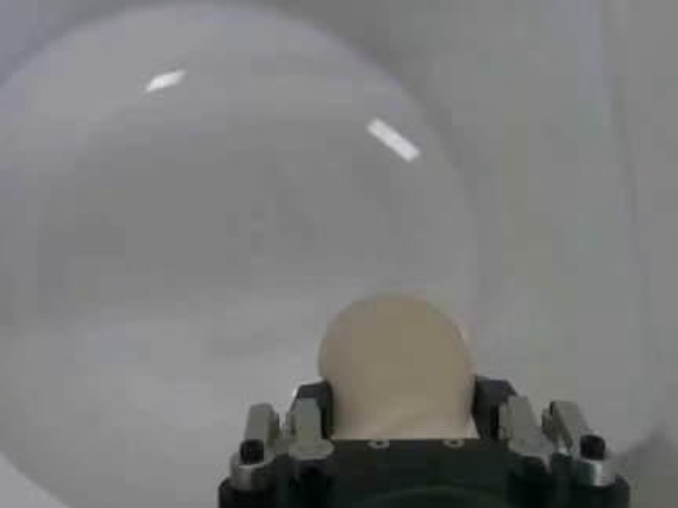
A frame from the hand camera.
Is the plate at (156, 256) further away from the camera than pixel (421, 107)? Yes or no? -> no
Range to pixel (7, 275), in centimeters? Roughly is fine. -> about 28 cm
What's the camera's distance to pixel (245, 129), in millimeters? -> about 318 mm
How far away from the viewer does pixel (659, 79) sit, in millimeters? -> about 418 mm
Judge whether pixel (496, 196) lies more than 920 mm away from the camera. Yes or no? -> no
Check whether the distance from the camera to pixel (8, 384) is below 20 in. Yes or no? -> yes
